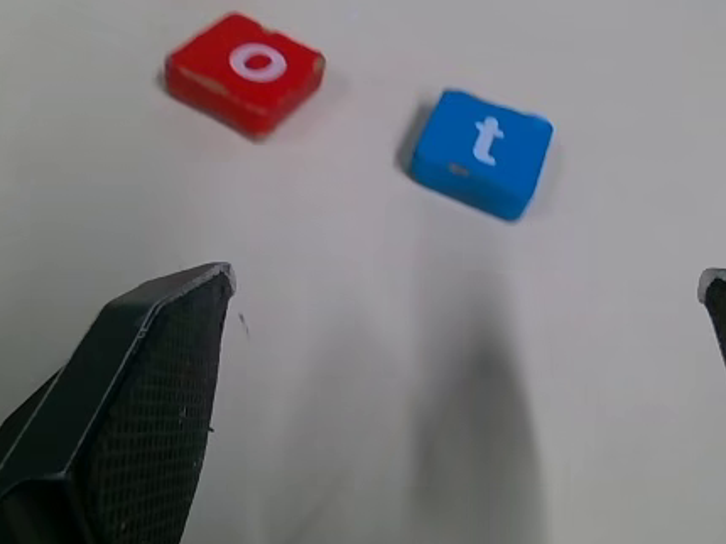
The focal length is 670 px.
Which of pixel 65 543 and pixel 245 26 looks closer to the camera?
pixel 65 543

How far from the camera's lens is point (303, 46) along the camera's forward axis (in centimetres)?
17.7

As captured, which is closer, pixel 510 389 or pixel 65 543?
pixel 65 543

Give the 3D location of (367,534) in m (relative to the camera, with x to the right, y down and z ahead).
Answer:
(0.001, 0.045, 0.117)

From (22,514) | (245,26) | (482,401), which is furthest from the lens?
(245,26)

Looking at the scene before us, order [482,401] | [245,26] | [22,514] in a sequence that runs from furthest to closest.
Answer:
[245,26]
[482,401]
[22,514]

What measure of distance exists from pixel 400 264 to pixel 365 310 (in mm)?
16

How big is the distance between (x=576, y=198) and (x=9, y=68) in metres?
0.15

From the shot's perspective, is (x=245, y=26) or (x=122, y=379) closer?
(x=122, y=379)

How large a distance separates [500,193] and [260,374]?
7.6 centimetres

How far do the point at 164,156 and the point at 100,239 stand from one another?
0.094 feet

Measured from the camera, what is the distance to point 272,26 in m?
0.20

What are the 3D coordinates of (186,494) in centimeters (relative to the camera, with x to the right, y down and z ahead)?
(-2.2, 2.8, 8.3)

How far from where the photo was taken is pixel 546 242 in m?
0.17

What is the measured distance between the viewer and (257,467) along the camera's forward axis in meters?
0.12

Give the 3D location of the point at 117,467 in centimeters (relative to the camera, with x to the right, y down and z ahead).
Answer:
(-2.4, 1.9, 6.4)

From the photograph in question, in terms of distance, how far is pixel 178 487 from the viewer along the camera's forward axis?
0.08 meters

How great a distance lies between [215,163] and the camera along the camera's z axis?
159 millimetres

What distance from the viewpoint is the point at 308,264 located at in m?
0.15

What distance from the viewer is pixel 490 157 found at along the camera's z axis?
169 mm

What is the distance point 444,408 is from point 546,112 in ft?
0.36

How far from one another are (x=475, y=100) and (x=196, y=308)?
119 millimetres

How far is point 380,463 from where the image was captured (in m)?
0.12
